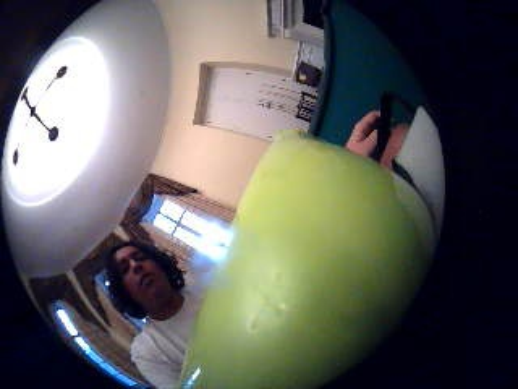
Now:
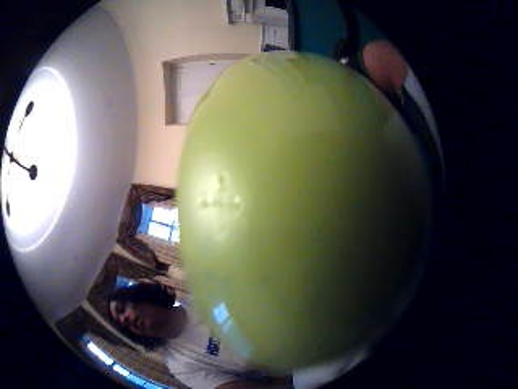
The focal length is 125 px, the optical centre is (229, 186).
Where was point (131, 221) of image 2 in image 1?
[140, 208]
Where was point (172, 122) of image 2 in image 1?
[200, 123]
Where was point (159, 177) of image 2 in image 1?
[177, 172]
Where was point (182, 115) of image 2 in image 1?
[211, 117]
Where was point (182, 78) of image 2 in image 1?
[217, 82]
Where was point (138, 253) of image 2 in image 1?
[137, 240]
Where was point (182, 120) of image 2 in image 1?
[210, 122]
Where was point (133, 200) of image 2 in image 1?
[146, 188]
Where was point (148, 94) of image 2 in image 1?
[182, 92]
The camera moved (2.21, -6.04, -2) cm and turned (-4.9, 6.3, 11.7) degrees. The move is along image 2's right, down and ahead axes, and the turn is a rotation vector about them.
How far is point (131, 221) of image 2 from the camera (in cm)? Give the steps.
In image 1: (140, 208)
Lens distortion: too large to triangulate
Depth ≈ 250.4 cm
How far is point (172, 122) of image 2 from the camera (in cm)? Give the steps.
In image 1: (200, 123)
Lens distortion: too large to triangulate
Depth ≈ 274.9 cm
